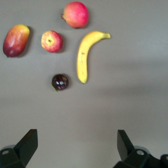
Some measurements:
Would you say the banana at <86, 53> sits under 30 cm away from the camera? no
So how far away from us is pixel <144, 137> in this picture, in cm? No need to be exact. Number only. 55
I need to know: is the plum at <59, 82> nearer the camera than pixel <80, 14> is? no
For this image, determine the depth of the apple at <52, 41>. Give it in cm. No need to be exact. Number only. 43
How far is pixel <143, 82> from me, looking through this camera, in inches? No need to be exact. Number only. 20
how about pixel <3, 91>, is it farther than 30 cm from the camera yes
